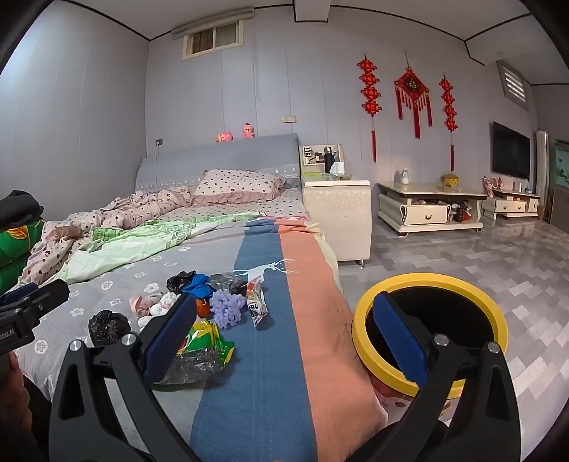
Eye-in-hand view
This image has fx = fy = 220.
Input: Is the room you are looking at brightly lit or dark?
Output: The room is brightly lit.
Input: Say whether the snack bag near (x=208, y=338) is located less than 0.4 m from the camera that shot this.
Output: yes
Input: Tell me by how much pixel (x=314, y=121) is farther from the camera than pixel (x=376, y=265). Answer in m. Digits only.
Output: 0.76
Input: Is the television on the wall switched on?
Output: No, its screen is dark.
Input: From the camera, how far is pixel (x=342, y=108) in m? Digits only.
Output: 2.19
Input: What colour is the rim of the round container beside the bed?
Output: The rim is yellow.
